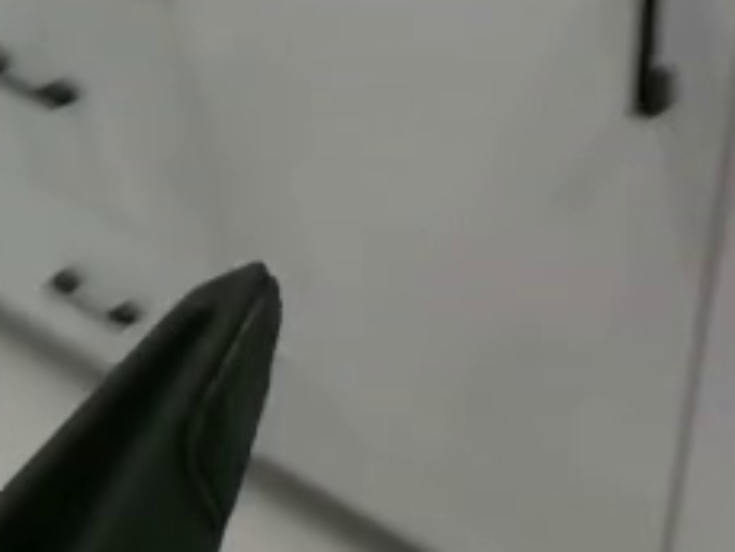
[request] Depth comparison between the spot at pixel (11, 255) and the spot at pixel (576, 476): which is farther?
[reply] The spot at pixel (11, 255)
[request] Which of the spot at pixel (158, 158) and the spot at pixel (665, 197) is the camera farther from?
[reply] The spot at pixel (158, 158)
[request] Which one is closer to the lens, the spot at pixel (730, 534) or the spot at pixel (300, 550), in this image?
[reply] The spot at pixel (730, 534)
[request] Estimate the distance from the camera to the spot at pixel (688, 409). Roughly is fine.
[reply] 58 cm
